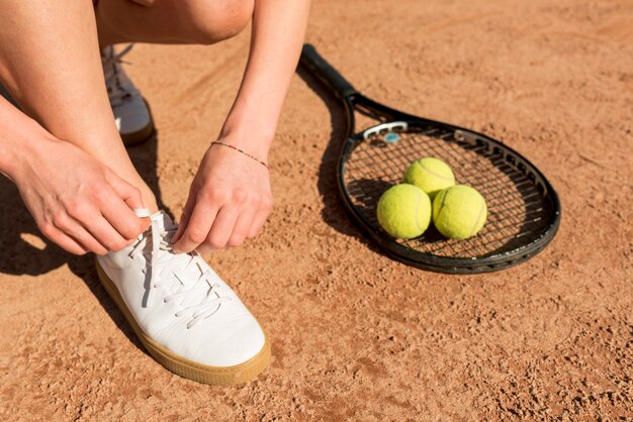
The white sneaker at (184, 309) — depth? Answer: About 43.4 in from the camera.
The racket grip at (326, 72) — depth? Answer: About 61.7 in from the camera.
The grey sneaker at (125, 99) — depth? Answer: About 56.3 in from the camera.
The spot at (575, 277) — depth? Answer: About 48.3 in from the camera.
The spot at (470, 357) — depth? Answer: About 44.3 in from the camera.
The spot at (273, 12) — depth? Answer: About 43.8 in from the camera.
